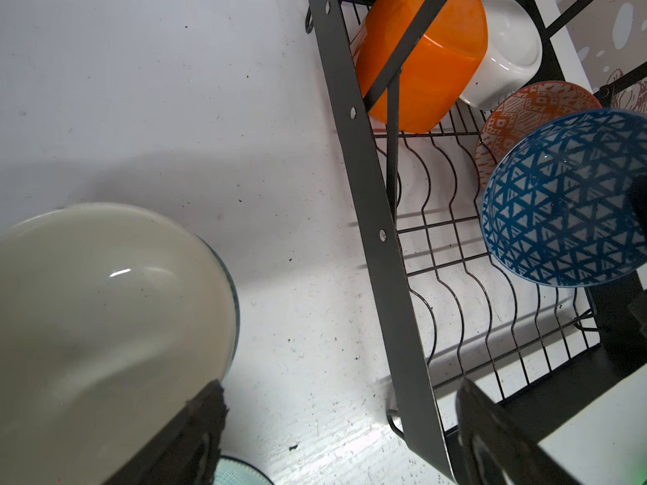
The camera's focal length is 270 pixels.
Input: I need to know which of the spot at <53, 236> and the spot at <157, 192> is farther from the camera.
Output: spot at <157, 192>
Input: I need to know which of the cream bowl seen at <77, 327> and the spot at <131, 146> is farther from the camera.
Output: spot at <131, 146>
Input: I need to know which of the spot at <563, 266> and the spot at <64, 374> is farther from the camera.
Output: spot at <563, 266>
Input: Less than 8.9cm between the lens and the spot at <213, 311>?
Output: No
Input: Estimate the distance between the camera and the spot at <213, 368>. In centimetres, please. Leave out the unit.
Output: 14.1
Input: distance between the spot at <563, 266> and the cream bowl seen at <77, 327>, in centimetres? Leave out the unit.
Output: 34.0
